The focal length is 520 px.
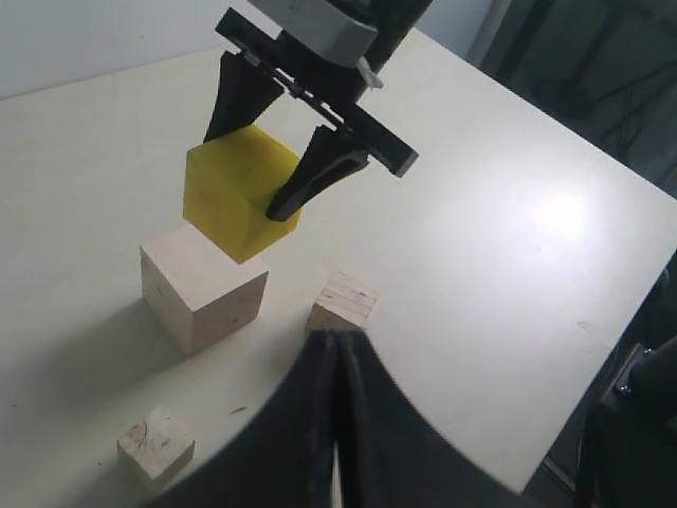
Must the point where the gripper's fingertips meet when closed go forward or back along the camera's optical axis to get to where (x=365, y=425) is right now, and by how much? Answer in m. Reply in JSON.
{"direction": "back", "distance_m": 0.042}

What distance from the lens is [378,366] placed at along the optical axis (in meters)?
0.098

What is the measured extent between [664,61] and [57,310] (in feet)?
8.052

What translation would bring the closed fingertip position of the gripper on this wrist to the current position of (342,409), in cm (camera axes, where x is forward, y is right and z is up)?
(-2.2, -0.1, -0.2)

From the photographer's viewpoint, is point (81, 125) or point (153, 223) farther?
point (81, 125)

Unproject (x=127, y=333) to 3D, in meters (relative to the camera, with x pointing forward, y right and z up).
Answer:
(0.469, -0.187, -0.093)

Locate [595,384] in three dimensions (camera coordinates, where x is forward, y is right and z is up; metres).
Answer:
(0.567, 0.278, -0.167)

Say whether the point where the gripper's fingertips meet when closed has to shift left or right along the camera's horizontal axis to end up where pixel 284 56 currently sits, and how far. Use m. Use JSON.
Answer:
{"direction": "left", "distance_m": 0.032}

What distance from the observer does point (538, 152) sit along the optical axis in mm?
834

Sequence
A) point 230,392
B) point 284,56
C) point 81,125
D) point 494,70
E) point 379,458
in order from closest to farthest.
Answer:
point 379,458, point 284,56, point 230,392, point 81,125, point 494,70

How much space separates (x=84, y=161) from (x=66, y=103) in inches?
4.32

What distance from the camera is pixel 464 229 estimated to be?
0.671 meters

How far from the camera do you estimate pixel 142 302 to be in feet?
1.619

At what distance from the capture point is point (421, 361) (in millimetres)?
522

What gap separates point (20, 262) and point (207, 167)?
29.1 centimetres

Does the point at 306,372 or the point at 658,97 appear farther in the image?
the point at 658,97

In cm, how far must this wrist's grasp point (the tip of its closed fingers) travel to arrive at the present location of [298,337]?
39.7

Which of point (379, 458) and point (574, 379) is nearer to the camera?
point (379, 458)

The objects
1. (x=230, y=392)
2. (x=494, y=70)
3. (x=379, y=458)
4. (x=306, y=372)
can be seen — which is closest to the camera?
(x=379, y=458)

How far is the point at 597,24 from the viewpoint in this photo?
224.9 centimetres

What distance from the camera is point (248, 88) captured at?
32.1cm

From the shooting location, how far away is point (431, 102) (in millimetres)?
863

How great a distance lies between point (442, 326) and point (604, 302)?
0.754ft

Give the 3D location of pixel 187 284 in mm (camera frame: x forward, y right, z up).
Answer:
(421, -120, -44)

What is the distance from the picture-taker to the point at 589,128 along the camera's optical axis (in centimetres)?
242.3

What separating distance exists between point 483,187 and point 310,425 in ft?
2.303

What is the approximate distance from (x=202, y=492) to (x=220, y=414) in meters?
0.410
